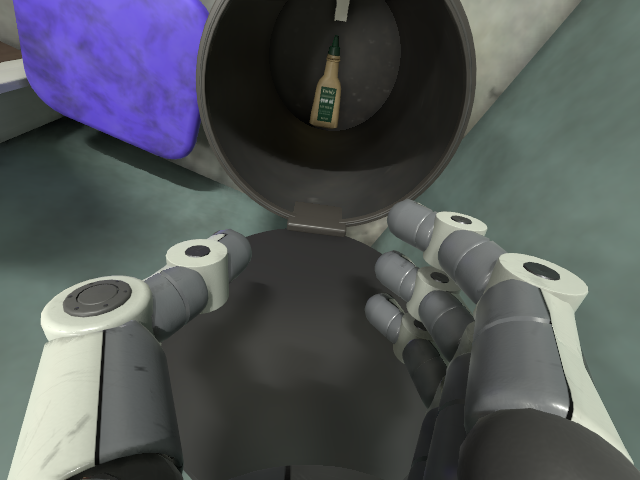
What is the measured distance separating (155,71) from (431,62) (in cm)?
39.9

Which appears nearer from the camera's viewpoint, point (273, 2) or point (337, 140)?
point (273, 2)

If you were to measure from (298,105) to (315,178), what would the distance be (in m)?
0.221

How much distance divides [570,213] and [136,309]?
1.476ft

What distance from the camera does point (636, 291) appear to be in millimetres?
263

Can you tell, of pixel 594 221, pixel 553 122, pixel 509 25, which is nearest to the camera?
pixel 594 221

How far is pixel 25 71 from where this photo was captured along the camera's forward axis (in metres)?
0.437

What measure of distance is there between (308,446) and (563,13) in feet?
2.345

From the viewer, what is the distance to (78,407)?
6.0 cm

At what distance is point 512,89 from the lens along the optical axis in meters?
0.521

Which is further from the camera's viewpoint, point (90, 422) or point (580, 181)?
point (580, 181)

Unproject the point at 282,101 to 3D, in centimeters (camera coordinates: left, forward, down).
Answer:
(7.3, 54.5, -27.1)

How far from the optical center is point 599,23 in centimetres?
40.7

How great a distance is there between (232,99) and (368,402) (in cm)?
33.7

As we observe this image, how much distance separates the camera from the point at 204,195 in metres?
0.641

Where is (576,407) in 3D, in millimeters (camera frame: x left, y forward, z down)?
(-40, 44, 26)

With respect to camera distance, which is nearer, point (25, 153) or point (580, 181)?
point (580, 181)

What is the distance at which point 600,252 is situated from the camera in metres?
0.301

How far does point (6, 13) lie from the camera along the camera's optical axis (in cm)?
49.6

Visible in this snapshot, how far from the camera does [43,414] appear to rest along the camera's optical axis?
60 millimetres

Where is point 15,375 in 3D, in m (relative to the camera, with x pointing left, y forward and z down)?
(0.334, 0.306, 0.148)

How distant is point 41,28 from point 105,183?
0.238m

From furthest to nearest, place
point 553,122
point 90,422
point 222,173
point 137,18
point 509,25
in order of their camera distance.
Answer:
1. point 222,173
2. point 509,25
3. point 553,122
4. point 137,18
5. point 90,422
